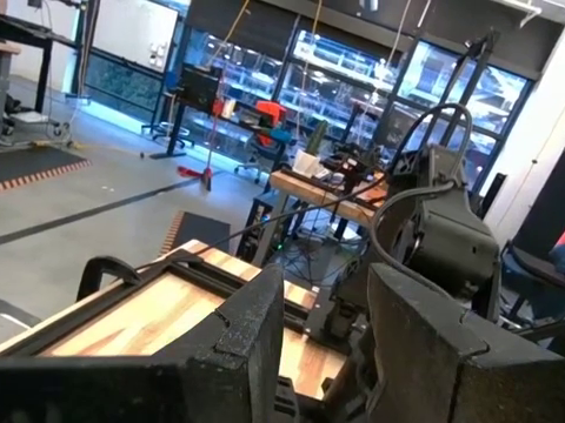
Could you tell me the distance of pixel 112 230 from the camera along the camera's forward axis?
8.778 feet

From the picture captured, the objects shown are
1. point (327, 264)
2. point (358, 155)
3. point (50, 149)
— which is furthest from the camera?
point (50, 149)

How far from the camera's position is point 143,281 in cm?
70.7

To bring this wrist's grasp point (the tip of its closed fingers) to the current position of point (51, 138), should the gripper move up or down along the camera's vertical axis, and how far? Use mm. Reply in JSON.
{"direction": "up", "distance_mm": 785}

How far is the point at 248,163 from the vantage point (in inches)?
197.75

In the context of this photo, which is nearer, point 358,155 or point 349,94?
point 358,155

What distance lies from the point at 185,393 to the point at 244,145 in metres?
5.133

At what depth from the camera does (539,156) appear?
14.702 ft

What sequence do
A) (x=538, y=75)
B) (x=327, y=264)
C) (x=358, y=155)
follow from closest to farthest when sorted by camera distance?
1. (x=358, y=155)
2. (x=327, y=264)
3. (x=538, y=75)

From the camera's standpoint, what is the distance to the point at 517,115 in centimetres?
468.4

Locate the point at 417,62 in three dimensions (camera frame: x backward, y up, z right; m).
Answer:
(-4.656, 1.837, 1.664)

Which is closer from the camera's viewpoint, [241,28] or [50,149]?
[50,149]

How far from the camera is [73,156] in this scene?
3788mm

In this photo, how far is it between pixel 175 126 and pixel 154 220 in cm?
211.0

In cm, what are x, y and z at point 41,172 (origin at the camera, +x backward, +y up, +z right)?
(-316.6, 32.5, -198.0)

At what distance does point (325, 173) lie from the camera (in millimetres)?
2267

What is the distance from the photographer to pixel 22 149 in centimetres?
348.6

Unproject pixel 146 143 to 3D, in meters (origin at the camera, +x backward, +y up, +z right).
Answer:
(-5.064, 0.891, -1.788)

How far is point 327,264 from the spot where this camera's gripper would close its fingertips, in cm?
287.9

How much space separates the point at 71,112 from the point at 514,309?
547.6 centimetres

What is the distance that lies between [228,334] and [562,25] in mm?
5889

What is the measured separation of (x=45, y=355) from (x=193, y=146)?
4807 mm

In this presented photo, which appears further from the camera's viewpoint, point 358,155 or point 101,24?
point 101,24

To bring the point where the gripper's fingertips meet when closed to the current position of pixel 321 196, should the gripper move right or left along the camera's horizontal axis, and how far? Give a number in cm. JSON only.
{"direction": "right", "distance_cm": 20.2}

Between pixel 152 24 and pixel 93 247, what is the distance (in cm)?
367.9

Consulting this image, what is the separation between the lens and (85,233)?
2509 mm

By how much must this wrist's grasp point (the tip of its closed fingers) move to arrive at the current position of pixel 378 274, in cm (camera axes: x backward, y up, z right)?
(1.3, 0.4, 1.2)
